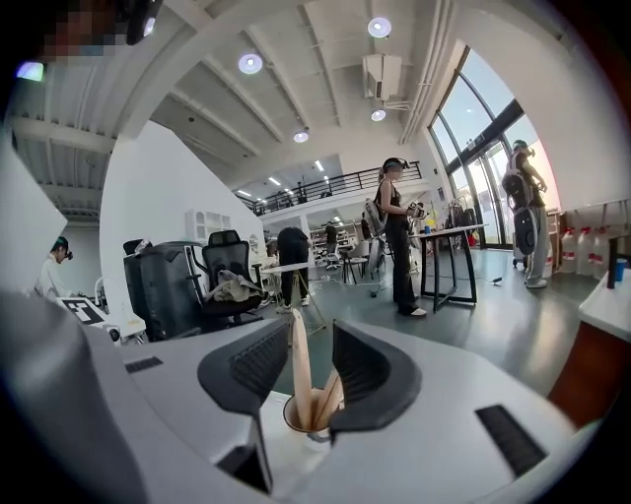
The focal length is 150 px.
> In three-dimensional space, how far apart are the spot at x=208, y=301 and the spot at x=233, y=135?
That's roughly 6.85 metres.
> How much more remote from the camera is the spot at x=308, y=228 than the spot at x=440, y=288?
The gap is 4.80 metres.
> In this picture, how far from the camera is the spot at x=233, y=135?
The depth is 4.94 metres.
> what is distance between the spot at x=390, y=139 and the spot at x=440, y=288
6.44 metres or so.
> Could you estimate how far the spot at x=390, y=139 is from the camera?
I'd estimate 5.09 metres.
